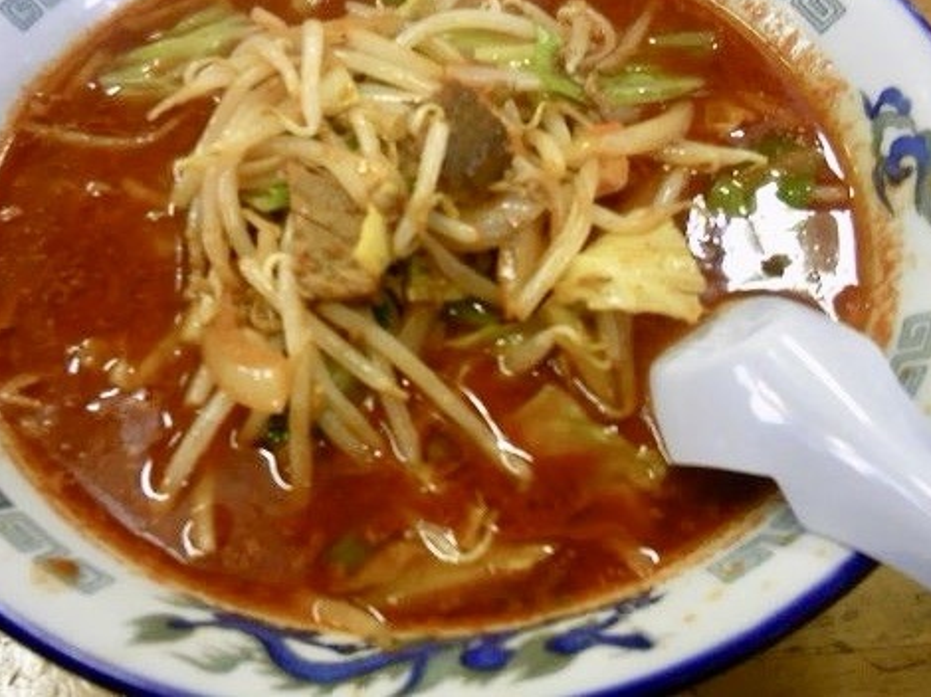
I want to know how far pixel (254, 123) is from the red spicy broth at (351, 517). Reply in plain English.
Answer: A straight line from pixel (254, 123) to the red spicy broth at (351, 517) would be 8.2 cm long.
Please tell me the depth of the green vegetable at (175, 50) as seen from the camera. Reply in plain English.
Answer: From the viewpoint of this photo, the green vegetable at (175, 50) is 38.5 cm away.
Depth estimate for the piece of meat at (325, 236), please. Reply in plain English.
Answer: The image puts the piece of meat at (325, 236) at a depth of 33.8 cm.
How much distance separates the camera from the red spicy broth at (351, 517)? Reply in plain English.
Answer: From the lens, the red spicy broth at (351, 517) is about 31.9 cm away.
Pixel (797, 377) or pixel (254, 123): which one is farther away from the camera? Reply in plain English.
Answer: Out of pixel (797, 377) and pixel (254, 123), the one further from the camera is pixel (254, 123).
